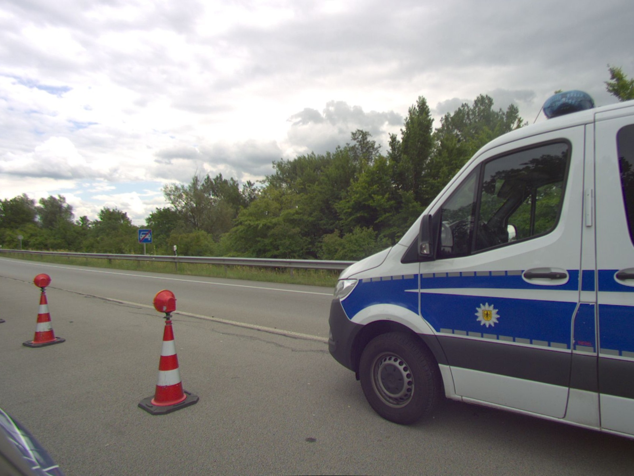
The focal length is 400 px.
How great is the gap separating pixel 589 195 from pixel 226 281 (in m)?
13.6

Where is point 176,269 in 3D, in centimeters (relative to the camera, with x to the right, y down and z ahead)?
(-733, 162, 2102)

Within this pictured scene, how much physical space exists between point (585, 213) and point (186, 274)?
1729 centimetres

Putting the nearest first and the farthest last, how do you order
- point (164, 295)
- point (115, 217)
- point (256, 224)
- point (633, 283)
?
point (633, 283) < point (164, 295) < point (256, 224) < point (115, 217)

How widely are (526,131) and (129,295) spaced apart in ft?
37.9

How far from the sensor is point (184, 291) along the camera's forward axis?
12.2 m

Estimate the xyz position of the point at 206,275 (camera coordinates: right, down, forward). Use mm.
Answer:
(-4742, 1543, 17152)

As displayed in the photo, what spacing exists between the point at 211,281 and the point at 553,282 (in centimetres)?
1401

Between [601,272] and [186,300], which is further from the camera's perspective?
[186,300]

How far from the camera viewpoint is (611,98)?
7.62ft

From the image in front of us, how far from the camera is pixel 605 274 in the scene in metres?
2.25

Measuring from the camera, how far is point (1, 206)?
75.1 metres

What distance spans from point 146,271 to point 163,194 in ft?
112

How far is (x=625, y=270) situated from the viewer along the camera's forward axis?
218 cm

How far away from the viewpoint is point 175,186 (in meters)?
50.7

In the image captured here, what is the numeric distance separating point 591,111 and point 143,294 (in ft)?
38.4

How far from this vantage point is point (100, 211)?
64.2 meters

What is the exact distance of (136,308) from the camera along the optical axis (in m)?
9.29

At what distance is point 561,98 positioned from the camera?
2.54 meters

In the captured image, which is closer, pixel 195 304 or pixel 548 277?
pixel 548 277

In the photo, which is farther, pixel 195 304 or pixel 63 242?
pixel 63 242

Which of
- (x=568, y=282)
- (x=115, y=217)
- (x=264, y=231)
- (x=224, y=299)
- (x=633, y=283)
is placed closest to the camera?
(x=633, y=283)

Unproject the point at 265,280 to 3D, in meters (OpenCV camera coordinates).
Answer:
(-1.89, 1.51, 14.50)
